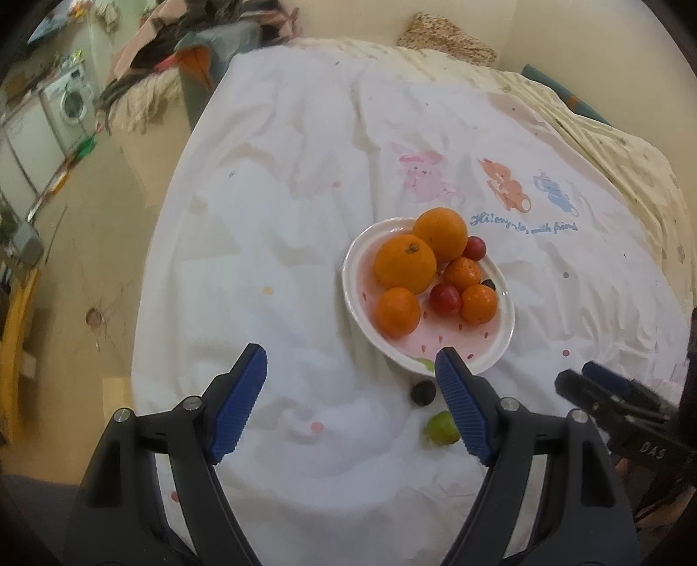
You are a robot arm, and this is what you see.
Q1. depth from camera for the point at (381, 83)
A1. 54.5 cm.

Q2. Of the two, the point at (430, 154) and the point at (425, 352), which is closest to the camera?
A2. The point at (425, 352).

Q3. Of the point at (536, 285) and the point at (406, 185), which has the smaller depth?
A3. The point at (536, 285).

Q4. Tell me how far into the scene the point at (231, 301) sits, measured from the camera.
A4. 22.2 cm.

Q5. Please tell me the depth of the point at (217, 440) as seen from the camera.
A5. 6.1 cm.

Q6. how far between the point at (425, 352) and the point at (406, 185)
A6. 23.9 cm.

